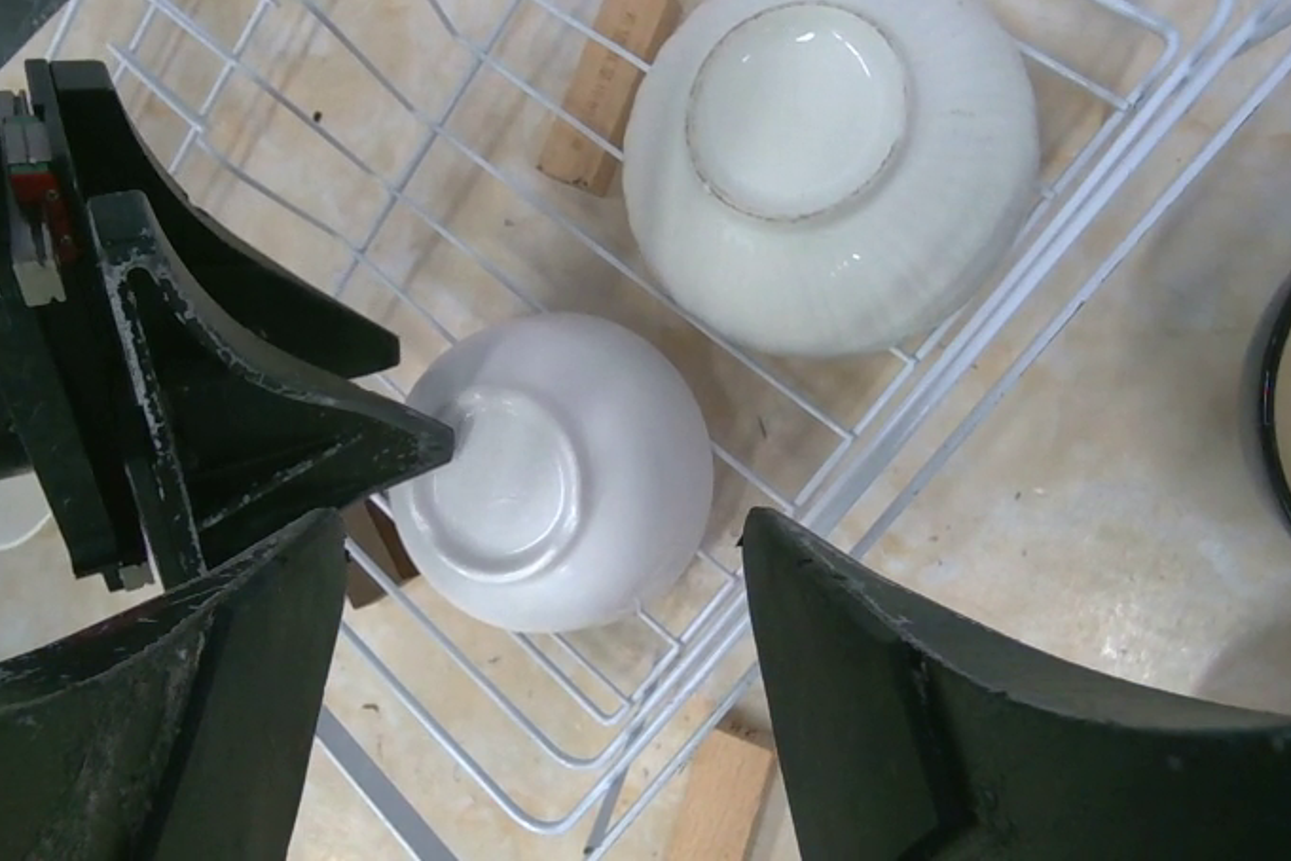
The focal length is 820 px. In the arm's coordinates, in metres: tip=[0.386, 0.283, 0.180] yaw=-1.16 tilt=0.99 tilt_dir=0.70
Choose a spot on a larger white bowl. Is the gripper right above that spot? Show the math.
Larger white bowl: at (835, 139)
Spot straight below the gripper: (688, 501)
Offset right in the picture ≈ 0.047 m
Offset up in the picture ≈ 0.088 m
Picture right, in the arm's axes = (cos(yaw), sin(yaw)) = (cos(-1.16), sin(-1.16)) = (0.399, -0.917)
Picture up, in the arm's axes = (-sin(yaw), cos(yaw)) = (0.917, 0.399)
Move = offset right × picture right + offset up × picture up = 0.047 × (0.399, -0.917) + 0.088 × (0.917, 0.399) = (0.099, -0.008) m
New position = tip + move = (0.386, 0.283) + (0.099, -0.008) = (0.485, 0.275) m
Length of the move = √(0.099² + (-0.008)²) = 0.099 m
Lined up (within 0.02 m)? 0.099 ≥ 0.02, so no
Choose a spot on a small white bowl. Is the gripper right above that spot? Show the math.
Small white bowl: at (550, 528)
Spot straight below the gripper: (688, 501)
Offset right in the picture ≈ -0.035 m
Offset up in the picture ≈ -0.007 m
Picture right, in the arm's axes = (cos(yaw), sin(yaw)) = (cos(-1.16), sin(-1.16)) = (0.399, -0.917)
Picture up, in the arm's axes = (-sin(yaw), cos(yaw)) = (0.917, 0.399)
Move = offset right × picture right + offset up × picture up = -0.035 × (0.399, -0.917) + (-0.007) × (0.917, 0.399) = (-0.020, 0.029) m
New position = tip + move = (0.386, 0.283) + (-0.020, 0.029) = (0.366, 0.312) m
Length of the move = √((-0.020)² + 0.029²) = 0.035 m
Lined up (within 0.02 m)? 0.035 ≥ 0.02, so no
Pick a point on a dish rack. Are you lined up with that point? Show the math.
Dish rack: at (617, 679)
Spot straight below the gripper: (688, 501)
Offset right in the picture ≈ -0.043 m
Offset up in the picture ≈ -0.071 m
Picture right, in the arm's axes = (cos(yaw), sin(yaw)) = (cos(-1.16), sin(-1.16)) = (0.399, -0.917)
Picture up, in the arm's axes = (-sin(yaw), cos(yaw)) = (0.917, 0.399)
Move = offset right × picture right + offset up × picture up = -0.043 × (0.399, -0.917) + (-0.071) × (0.917, 0.399) = (-0.082, 0.011) m
New position = tip + move = (0.386, 0.283) + (-0.082, 0.011) = (0.304, 0.294) m
Length of the move = √((-0.082)² + 0.011²) = 0.083 m
Lined up (within 0.02 m)? 0.083 ≥ 0.02, so no
